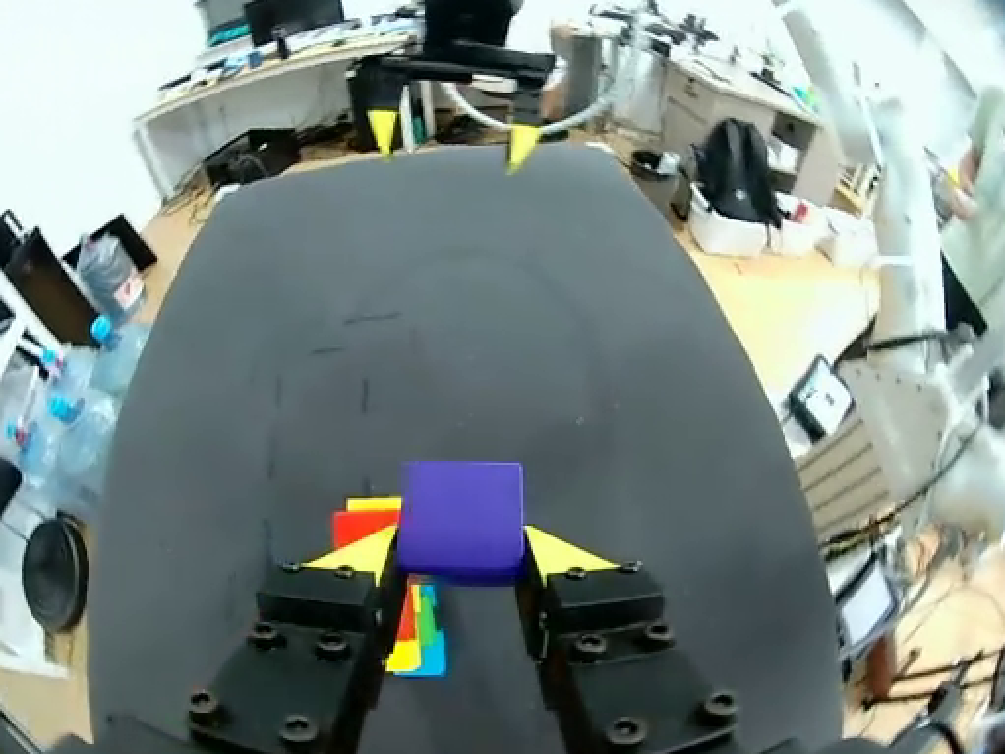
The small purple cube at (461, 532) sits 9.5 cm from the camera.
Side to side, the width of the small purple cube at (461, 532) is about 3.0 cm.
